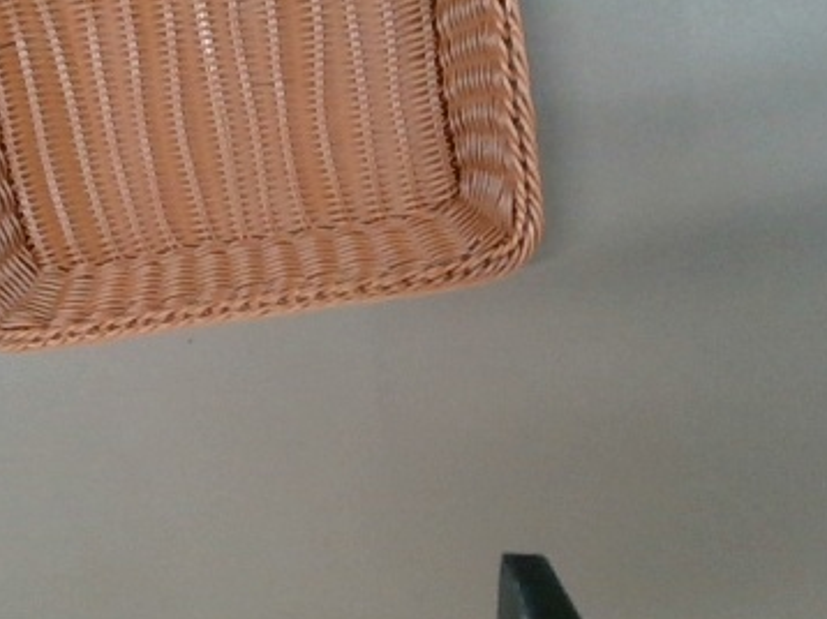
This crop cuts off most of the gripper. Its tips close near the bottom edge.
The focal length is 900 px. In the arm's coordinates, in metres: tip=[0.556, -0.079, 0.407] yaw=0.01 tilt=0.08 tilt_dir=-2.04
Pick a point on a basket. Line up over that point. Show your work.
Basket: pixel (218, 91)
Where the gripper would land: (298, 271)
Offset right in the image: about -0.048 m
Offset up in the image: about 0.106 m
Image right, in the arm's axes = (cos(yaw), sin(yaw)) = (cos(0.01), sin(0.01)) = (1.000, 0.010)
Image up, in the arm's axes = (-sin(yaw), cos(yaw)) = (-0.010, 1.000)
Move = offset right * image right + offset up * image up = -0.048 * (1.000, 0.010) + 0.106 * (-0.010, 1.000) = (-0.049, 0.106) m
New position = tip + move = (0.556, -0.079) + (-0.049, 0.106) = (0.507, 0.027) m
Length of the move = sqrt((-0.049)^2 + 0.106^2) = 0.117 m
Lined up before moving (within 0.02 m)? 0.117 >= 0.02, so no
